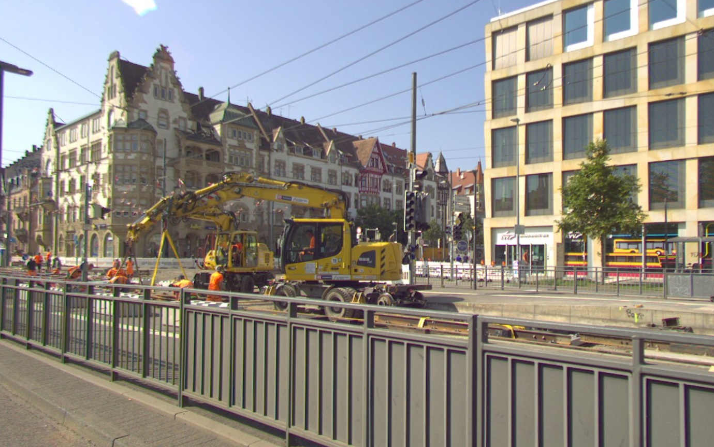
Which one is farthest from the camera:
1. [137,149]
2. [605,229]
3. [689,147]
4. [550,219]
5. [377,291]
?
[137,149]

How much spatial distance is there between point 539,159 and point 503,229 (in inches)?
225

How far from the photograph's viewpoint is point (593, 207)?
26.4 meters

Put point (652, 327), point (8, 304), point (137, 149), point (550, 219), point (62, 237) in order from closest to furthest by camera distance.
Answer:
point (8, 304) < point (652, 327) < point (550, 219) < point (137, 149) < point (62, 237)

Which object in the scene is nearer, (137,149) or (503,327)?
(503,327)

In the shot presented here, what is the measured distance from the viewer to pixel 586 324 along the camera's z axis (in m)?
12.3

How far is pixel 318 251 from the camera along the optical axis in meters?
15.7

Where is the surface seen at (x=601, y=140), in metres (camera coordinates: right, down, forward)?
(13.33, -4.36, 27.51)

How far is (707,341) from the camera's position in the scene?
978 centimetres

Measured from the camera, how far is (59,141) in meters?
75.3

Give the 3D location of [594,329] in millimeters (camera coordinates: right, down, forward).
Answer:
(5775, 2495, 12176)

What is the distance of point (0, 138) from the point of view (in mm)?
9772

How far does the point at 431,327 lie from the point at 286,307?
18.9ft

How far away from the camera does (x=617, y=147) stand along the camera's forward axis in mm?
33104

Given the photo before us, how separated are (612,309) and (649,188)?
23.7 m

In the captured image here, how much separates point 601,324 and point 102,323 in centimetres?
1114

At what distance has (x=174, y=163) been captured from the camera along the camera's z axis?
63537 mm

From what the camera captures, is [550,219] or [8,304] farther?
[550,219]

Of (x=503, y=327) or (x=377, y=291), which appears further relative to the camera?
(x=377, y=291)

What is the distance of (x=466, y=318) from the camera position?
44.4 ft

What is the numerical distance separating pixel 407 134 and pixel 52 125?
6336cm

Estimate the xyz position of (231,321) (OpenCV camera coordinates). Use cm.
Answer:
(-230, 176, 960)

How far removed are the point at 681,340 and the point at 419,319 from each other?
655 centimetres
